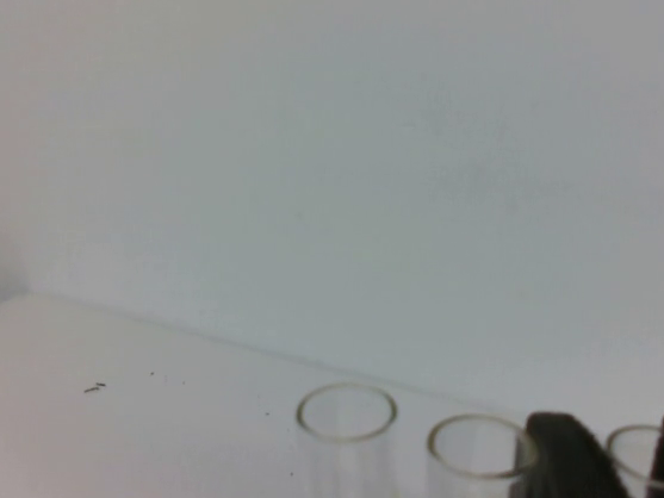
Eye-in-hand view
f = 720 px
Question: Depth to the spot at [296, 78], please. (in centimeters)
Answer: 35.9

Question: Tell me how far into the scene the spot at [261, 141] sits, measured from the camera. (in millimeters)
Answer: 381

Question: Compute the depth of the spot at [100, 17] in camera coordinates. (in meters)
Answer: 0.400

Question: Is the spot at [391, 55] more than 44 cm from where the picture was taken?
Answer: no

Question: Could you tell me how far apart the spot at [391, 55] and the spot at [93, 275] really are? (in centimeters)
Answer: 25.3

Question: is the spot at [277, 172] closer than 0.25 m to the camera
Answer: no

